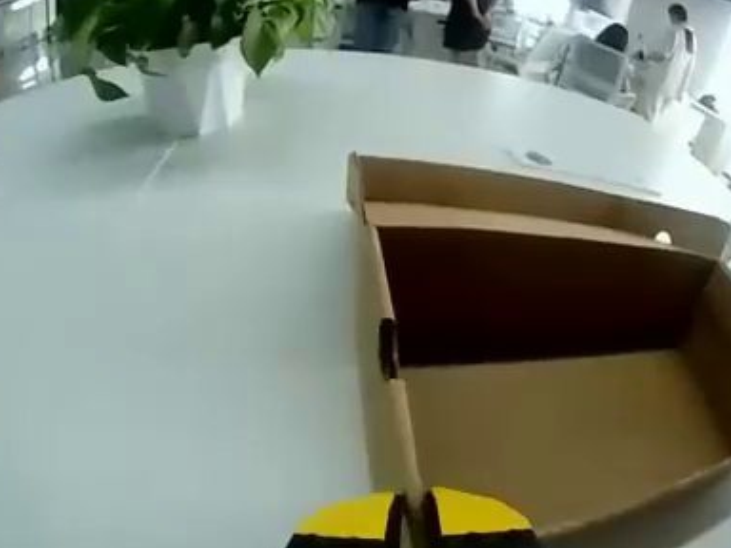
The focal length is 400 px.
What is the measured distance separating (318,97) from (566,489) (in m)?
0.622

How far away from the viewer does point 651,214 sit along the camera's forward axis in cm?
32.5

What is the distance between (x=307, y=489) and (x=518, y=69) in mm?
2688

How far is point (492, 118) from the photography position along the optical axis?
63.2cm

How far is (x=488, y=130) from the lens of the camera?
0.583 m

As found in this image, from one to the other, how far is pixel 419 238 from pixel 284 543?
168mm

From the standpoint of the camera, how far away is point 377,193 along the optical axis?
1.146ft

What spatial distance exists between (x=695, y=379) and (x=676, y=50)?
3.642 metres

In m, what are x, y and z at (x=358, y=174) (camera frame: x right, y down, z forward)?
(-0.005, -0.065, 0.256)

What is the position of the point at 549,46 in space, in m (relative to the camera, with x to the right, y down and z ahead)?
(1.136, -1.535, 2.135)

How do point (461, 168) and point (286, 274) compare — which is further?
point (461, 168)

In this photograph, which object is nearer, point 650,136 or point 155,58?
point 155,58

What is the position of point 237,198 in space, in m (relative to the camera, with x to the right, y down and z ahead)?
(-0.125, -0.074, 0.371)

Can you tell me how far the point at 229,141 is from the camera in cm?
46.7

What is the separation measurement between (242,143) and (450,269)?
0.353 m

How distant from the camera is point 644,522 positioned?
166mm

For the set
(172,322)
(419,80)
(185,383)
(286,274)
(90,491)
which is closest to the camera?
(90,491)

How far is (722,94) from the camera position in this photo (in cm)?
294.5

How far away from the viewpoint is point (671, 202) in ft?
1.711

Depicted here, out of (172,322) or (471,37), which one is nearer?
(172,322)

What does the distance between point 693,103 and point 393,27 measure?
3.486 meters

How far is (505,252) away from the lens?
213mm

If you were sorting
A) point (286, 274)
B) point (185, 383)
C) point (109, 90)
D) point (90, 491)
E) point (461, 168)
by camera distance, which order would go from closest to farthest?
point (90, 491) < point (185, 383) < point (286, 274) < point (461, 168) < point (109, 90)
